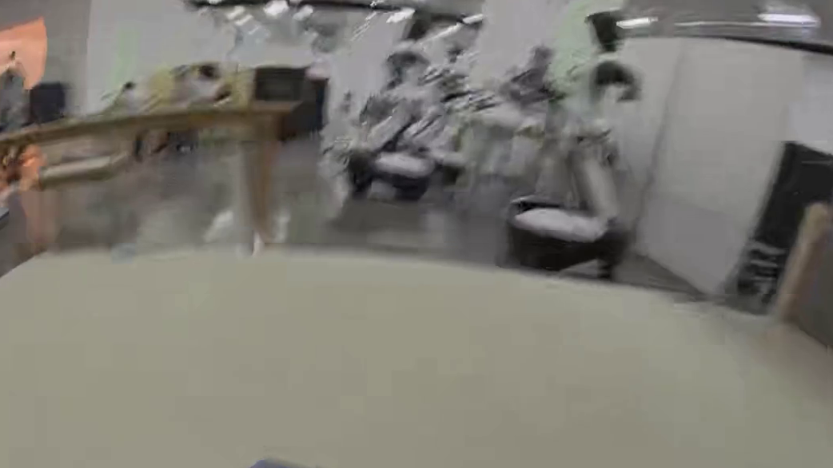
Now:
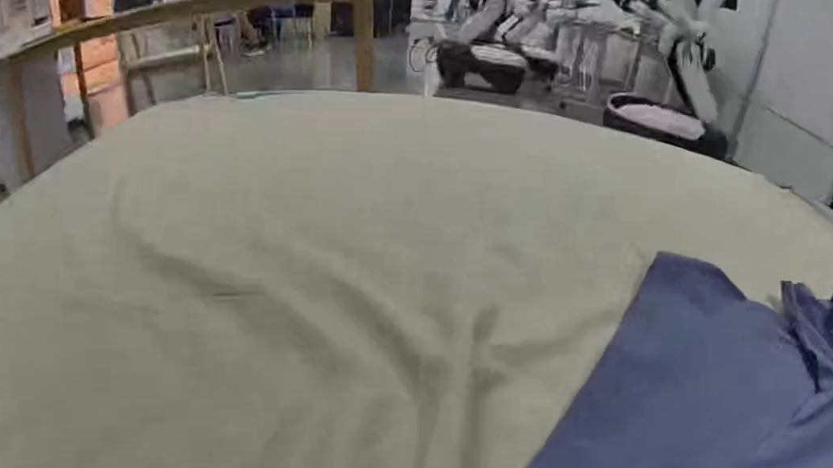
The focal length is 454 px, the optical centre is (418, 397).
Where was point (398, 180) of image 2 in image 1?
[222, 420]
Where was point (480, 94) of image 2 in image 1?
[383, 212]
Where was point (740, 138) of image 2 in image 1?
[642, 227]
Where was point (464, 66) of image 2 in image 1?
[371, 174]
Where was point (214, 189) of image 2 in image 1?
[39, 433]
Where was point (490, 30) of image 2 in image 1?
[398, 135]
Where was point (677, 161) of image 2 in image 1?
[565, 307]
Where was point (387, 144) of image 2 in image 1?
[228, 349]
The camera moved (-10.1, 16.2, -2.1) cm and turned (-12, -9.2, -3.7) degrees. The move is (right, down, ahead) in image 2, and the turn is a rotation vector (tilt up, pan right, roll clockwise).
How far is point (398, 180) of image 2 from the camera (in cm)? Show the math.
Match in image 1: (222, 420)
Lens distortion: too large to triangulate
Estimated depth ≈ 46.7 cm
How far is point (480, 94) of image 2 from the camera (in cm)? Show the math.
Match in image 1: (383, 212)
Lens distortion: too large to triangulate
Estimated depth ≈ 299.0 cm
